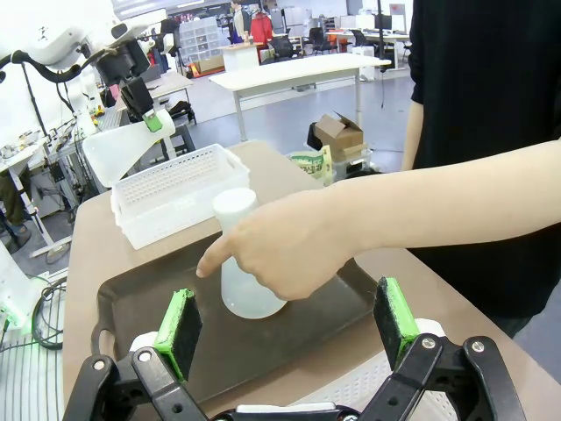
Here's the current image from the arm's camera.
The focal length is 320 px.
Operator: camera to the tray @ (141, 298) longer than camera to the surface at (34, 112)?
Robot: No
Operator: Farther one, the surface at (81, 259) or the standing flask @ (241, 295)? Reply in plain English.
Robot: Of the surface at (81, 259) and the standing flask @ (241, 295), the more remote from the camera is the surface at (81, 259).
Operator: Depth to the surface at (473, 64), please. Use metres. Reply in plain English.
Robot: From the lens, the surface at (473, 64) is about 0.321 m away.
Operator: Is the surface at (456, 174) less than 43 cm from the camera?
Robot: Yes
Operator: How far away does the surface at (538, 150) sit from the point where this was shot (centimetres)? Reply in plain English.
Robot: From where the picture was taken, the surface at (538, 150) is about 20.9 cm away.
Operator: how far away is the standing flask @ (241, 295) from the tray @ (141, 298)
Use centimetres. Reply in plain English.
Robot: Measured in 3D, the distance from the tray @ (141, 298) to the standing flask @ (241, 295) is 20.4 cm.
